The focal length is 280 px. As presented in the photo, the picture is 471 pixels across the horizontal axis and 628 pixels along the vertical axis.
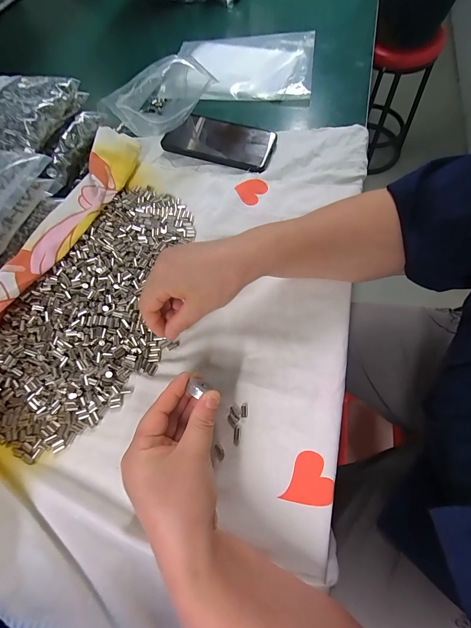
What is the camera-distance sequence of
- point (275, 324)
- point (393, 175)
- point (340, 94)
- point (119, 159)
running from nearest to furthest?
point (275, 324) → point (119, 159) → point (340, 94) → point (393, 175)

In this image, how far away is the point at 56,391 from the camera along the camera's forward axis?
294 mm

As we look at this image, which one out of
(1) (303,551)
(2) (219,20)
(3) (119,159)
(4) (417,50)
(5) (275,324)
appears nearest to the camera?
(1) (303,551)

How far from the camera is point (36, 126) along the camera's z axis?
13.88 inches

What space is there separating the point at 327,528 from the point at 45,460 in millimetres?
265

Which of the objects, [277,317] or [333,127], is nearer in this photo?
[277,317]

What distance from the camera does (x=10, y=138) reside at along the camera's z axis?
34.1 centimetres

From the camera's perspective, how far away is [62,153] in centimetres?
38.4

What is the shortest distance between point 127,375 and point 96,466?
0.284 feet

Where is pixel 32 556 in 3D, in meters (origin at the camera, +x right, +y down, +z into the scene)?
(-0.155, 0.185, 0.220)

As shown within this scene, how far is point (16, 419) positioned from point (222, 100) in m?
0.546

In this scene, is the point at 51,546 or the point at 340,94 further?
the point at 340,94

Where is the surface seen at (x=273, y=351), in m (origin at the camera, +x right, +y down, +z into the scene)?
(0.040, 0.040, 0.294)

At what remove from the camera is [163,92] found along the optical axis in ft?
1.634

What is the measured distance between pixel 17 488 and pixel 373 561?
0.402 metres

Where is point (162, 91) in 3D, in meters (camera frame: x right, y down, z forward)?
(-0.126, -0.384, 0.498)

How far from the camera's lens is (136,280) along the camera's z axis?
0.339 m

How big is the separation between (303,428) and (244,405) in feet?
0.194

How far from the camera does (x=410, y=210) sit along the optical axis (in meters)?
0.252

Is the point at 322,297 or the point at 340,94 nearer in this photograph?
the point at 322,297

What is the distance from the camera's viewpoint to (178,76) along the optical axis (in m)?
0.466

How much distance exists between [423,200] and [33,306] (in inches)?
15.92

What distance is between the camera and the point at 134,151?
1.366 ft
